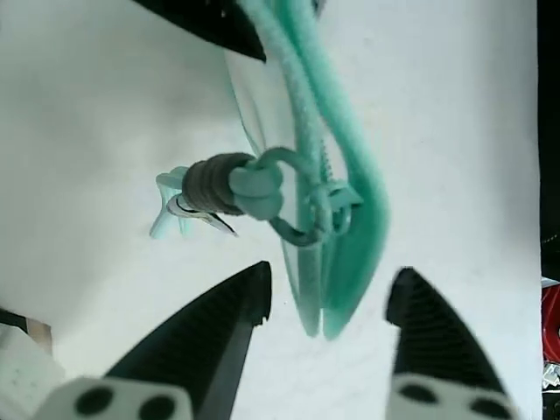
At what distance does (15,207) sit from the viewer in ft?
0.73

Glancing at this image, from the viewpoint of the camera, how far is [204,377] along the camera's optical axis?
8.3cm

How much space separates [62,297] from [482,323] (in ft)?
1.25

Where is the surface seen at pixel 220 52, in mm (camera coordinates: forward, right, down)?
(266, -46, -106)

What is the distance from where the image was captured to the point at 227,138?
27.5 cm

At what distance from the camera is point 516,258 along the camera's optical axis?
425mm

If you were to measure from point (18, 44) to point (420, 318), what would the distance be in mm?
247

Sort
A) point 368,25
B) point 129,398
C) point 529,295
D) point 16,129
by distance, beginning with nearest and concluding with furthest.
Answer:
point 129,398 < point 16,129 < point 368,25 < point 529,295

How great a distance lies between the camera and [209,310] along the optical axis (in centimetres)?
10.6

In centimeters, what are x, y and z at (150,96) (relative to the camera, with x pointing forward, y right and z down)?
(25.0, -8.7, -7.2)

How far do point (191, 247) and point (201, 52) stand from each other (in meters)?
0.13

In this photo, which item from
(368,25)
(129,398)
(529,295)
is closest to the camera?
(129,398)

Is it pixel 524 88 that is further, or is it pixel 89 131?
pixel 524 88

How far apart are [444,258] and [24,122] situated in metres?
0.35

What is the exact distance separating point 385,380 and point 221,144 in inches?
10.08

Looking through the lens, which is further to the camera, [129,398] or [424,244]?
[424,244]

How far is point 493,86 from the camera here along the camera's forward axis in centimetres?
38.5

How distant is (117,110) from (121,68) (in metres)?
0.03

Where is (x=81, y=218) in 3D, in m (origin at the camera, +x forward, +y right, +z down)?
(0.239, -0.125, 0.005)

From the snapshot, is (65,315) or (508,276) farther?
(508,276)

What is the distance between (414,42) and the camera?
0.34 metres

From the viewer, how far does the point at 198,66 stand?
26.1 cm

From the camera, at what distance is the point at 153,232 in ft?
0.85
